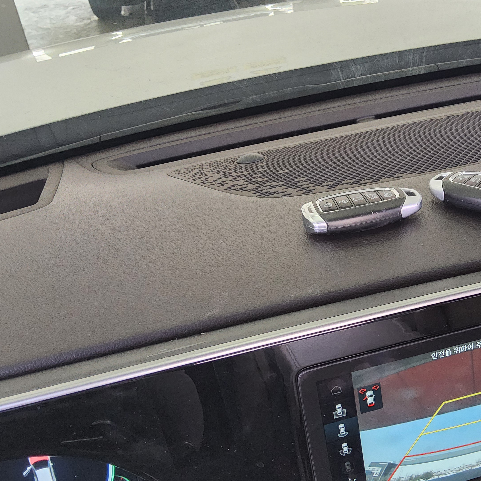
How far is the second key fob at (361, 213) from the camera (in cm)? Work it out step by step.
Opposite edges: (302, 218), (422, 200)
Physical size ≈ 7.8 cm
Size in pixels = sqrt((422 - 302)^2 + (218 - 200)^2) = 121 px
Focal length ≈ 660 px
Depth = focal length * physical size / size in pixels = 660 * 7.8 / 121 = 42.5 cm
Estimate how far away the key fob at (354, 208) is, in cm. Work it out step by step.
Opposite edges: (302, 219), (422, 199)
Physical size ≈ 7.9 cm
Size in pixels = sqrt((422 - 302)^2 + (219 - 199)^2) = 122 px
Depth = focal length * physical size / size in pixels = 660 * 7.9 / 122 = 42.7 cm
